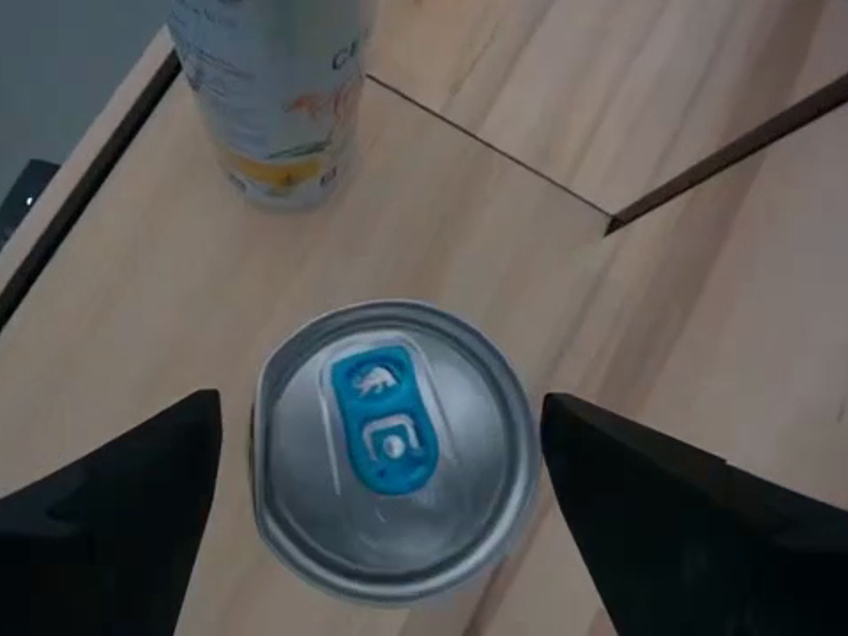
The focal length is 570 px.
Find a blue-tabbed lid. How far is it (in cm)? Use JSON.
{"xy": [386, 421], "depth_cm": 9.7}
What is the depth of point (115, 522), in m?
0.060
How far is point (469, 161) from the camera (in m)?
0.250
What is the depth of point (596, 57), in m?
0.314
